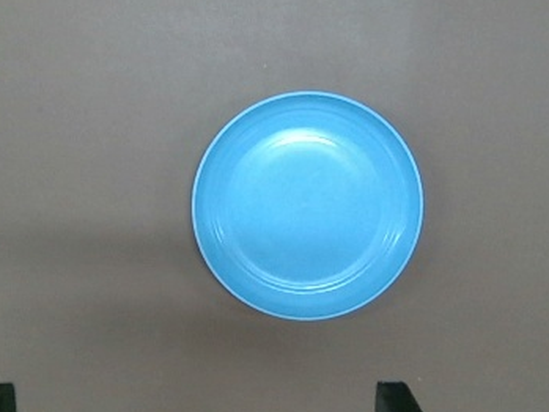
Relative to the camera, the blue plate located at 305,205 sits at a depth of 543 mm.
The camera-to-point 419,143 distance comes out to 549 mm.
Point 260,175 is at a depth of 535 mm.
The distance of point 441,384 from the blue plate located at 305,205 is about 212 mm.
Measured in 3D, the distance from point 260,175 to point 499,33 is 245 mm.
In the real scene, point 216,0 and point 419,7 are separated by 178 mm, point to point.
